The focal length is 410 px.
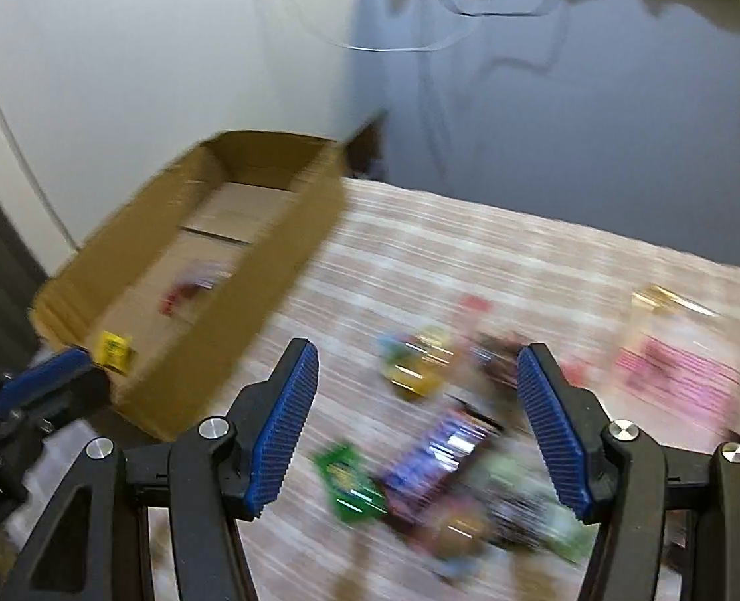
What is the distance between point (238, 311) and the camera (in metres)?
0.250

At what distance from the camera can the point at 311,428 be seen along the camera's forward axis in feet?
0.759

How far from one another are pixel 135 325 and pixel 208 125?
0.267 metres

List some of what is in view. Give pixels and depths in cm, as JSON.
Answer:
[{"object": "green packet", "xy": [348, 479], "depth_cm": 20.3}, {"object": "pink pack", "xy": [677, 376], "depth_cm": 16.4}]

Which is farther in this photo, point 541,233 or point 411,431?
point 541,233

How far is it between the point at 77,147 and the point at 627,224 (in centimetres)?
86.2

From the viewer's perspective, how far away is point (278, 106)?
1.720ft

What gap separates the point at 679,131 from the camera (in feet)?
1.580

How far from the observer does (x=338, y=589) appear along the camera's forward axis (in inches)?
6.57

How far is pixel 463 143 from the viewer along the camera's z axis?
739 millimetres

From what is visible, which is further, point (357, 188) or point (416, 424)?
point (357, 188)

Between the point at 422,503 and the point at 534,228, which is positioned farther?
the point at 534,228

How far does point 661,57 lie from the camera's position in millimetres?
416

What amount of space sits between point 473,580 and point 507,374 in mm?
108

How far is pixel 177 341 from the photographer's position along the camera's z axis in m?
0.205

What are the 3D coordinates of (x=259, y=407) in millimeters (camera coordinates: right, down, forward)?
(-25, 25, 89)

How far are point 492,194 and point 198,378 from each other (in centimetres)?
71.6

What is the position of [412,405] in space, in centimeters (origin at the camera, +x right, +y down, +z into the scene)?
(2.3, 6.1, 23.0)
